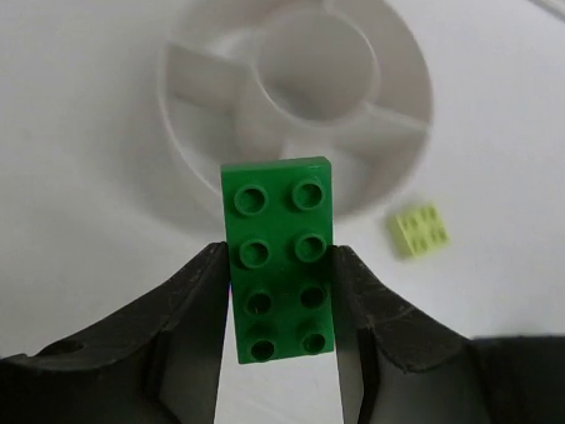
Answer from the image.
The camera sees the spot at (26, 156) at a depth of 12 inches.
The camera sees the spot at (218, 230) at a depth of 13 inches.
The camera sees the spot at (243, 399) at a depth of 12 inches.
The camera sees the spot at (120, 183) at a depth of 13 inches.
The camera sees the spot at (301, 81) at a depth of 12 inches.
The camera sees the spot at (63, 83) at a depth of 13 inches.
